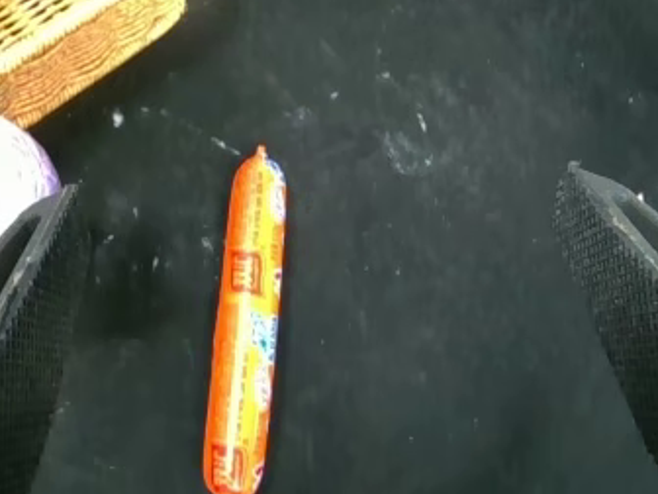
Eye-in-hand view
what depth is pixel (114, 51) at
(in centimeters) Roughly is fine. ~32 cm
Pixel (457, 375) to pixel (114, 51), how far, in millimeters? ~251 mm
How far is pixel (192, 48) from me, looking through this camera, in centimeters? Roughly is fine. ~35 cm
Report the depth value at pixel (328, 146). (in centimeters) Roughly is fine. ~36 cm
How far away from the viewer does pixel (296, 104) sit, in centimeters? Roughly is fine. ~36 cm
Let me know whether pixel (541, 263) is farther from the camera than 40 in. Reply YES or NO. NO
